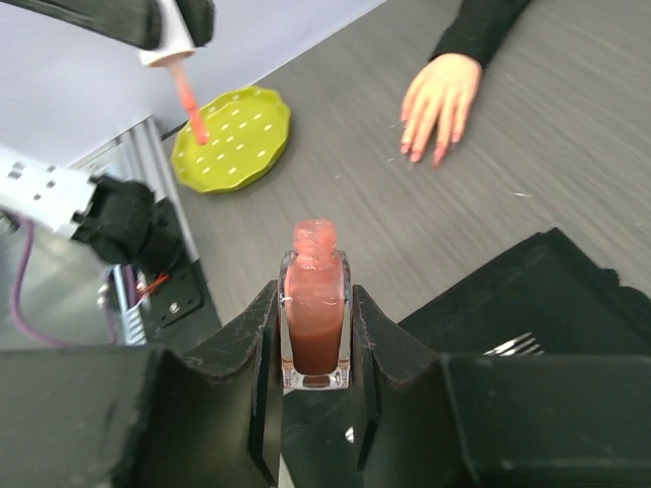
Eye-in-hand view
If a detector's box for the white cap @ column 177, row 45 landed squarely on the polish bottle @ column 315, row 292, is the box displaced to the right or left of where it belongs? right
To drag the polish bottle @ column 315, row 292 away from the white cap @ column 177, row 45, should I pull it leftward in the picture? no
